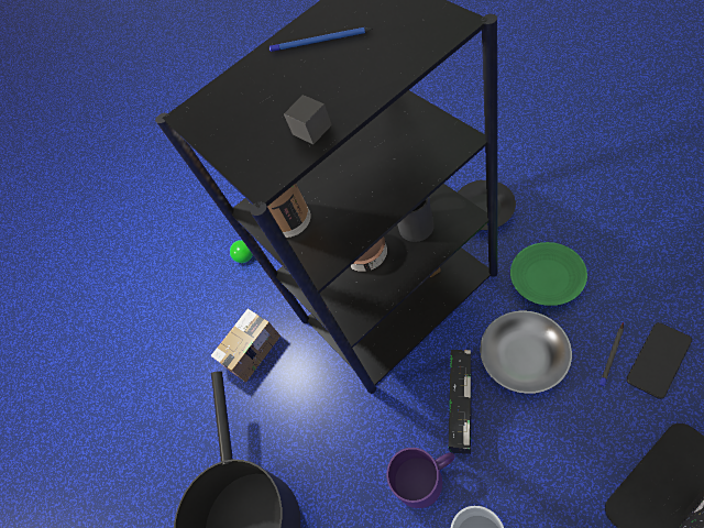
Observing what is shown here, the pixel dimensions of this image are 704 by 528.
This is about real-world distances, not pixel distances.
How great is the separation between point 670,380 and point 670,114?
666mm

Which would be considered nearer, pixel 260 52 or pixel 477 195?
pixel 260 52

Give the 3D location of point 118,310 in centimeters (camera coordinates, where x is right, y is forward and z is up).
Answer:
(-59.0, 137.0, -11.8)

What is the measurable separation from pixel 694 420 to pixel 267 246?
2.624 ft

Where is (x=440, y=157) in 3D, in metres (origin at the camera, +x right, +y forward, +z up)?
(0.136, 0.837, 0.164)

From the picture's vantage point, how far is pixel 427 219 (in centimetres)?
97.4

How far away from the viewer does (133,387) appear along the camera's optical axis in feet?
4.089

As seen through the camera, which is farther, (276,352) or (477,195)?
(477,195)

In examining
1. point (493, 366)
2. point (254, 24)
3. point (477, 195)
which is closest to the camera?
point (493, 366)

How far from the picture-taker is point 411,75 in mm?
640

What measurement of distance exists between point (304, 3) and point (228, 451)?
151.3 centimetres

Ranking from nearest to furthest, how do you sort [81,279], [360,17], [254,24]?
[360,17], [81,279], [254,24]

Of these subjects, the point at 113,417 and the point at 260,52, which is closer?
the point at 260,52

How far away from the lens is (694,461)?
91.4 cm

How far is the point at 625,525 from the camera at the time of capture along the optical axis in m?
0.891

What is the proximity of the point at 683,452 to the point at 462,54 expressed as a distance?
1.147 m

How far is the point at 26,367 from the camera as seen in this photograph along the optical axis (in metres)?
1.344

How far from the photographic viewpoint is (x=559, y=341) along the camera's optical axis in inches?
41.68

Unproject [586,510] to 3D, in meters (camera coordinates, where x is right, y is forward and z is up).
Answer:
(0.399, 0.922, -0.419)

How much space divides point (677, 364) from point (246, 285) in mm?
921

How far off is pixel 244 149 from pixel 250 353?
2.016 ft

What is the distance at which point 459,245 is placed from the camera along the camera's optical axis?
39.03 inches

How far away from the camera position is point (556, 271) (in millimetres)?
1151
